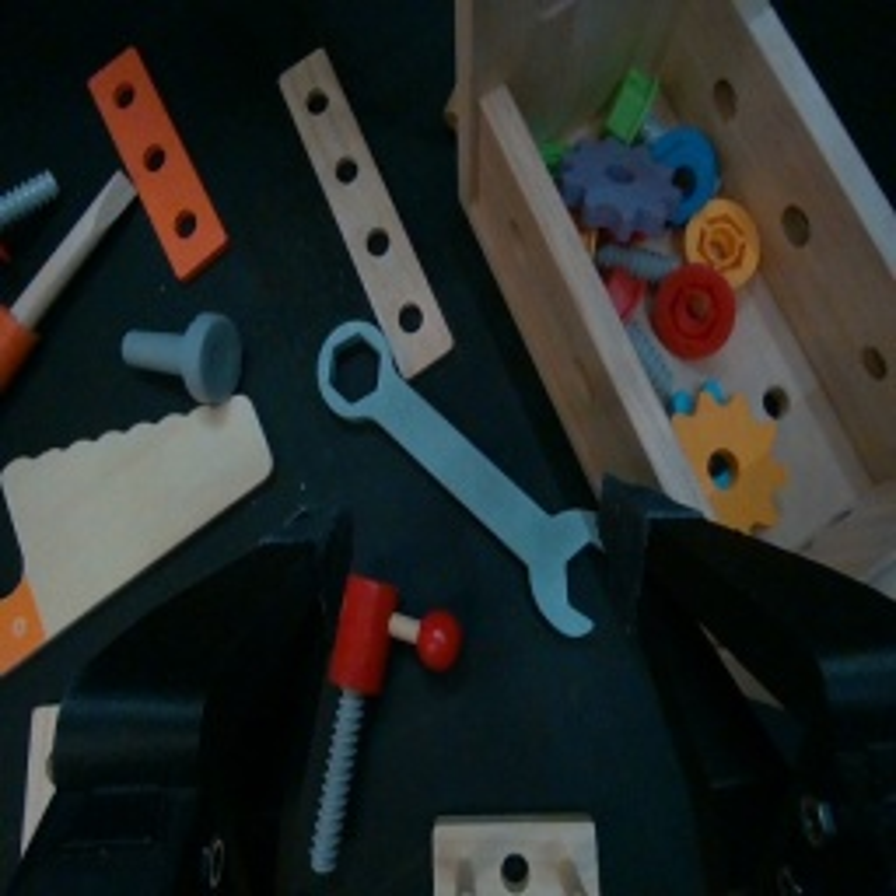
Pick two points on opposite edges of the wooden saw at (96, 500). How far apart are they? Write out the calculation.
True span ≈ 6.2 cm
Opposite edges: (60, 452), (144, 564)
Apparent span = √((144 − 60)² + (564 − 452)²) = 140 px
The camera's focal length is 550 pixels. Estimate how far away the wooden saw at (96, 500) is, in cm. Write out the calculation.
Depth = focal length × true span / apparent span = 550 × 6.2 / 140 = 24.4 cm
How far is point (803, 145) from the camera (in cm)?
21.0
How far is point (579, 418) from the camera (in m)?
0.24
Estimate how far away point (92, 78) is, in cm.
29.4
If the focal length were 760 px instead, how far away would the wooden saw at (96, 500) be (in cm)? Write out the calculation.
Depth = focal length × true span / apparent span = 760 × 6.2 / 140 = 33.7 cm
